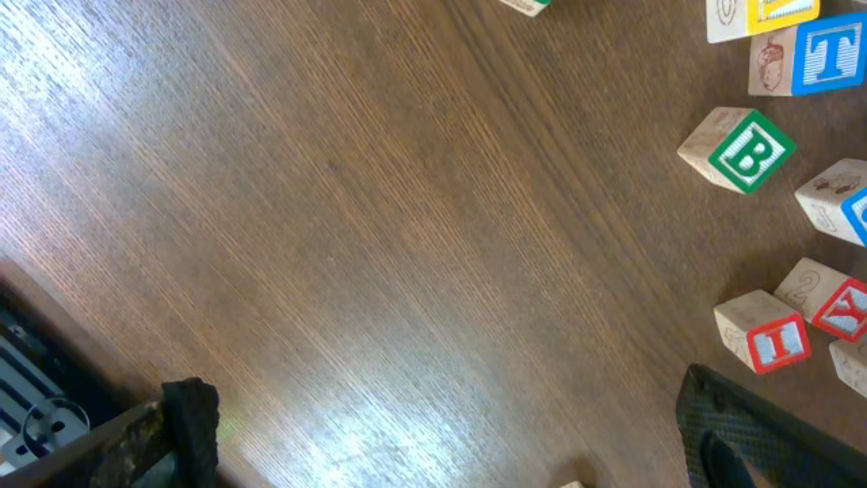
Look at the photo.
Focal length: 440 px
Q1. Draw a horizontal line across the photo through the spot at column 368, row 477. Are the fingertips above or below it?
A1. Above

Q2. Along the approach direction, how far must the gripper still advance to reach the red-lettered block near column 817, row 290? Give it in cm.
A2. Approx. 13.5 centimetres

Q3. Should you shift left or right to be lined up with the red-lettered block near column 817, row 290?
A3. Right

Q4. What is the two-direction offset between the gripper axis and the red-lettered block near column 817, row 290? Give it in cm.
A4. Right: 21.2 centimetres and down: 5.6 centimetres

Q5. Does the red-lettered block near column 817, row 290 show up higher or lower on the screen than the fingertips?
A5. Higher

